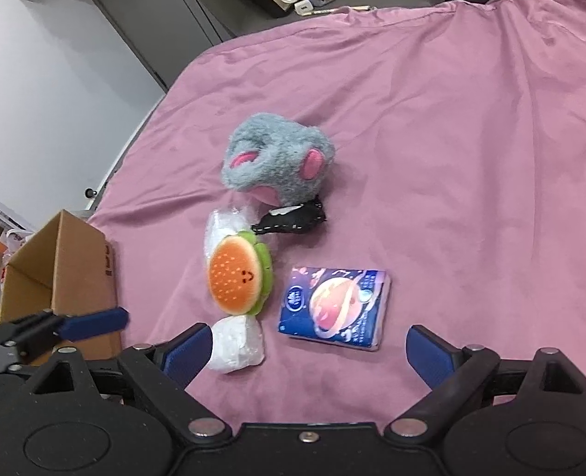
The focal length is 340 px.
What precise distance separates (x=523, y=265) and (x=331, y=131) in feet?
0.769

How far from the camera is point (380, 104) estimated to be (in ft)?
1.107

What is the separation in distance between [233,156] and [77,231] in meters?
0.223

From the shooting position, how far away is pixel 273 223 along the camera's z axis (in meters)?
0.276

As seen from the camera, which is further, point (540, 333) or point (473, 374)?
point (540, 333)

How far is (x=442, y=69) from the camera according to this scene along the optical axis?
0.321 m

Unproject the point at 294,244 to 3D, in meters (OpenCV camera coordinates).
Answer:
(0.001, 0.005, 0.293)

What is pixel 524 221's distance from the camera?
195 millimetres

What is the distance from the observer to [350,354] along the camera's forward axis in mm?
225

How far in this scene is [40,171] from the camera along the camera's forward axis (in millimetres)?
1111

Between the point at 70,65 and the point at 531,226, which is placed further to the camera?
the point at 70,65

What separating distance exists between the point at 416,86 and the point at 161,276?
0.344 meters

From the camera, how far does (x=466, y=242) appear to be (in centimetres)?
22.0

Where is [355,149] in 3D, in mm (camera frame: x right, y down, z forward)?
(59, -84, 319)

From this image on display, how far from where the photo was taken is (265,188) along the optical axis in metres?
0.281

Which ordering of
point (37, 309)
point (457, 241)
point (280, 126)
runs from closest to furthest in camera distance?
point (457, 241), point (280, 126), point (37, 309)

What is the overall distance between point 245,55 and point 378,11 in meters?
0.228

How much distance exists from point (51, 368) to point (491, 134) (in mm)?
320

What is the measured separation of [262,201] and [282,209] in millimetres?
25

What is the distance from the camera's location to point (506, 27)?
291 mm

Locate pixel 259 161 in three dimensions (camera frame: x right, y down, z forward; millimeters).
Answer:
(-27, -62, 275)

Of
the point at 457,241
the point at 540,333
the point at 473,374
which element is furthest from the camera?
the point at 457,241

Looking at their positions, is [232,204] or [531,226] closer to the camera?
[531,226]
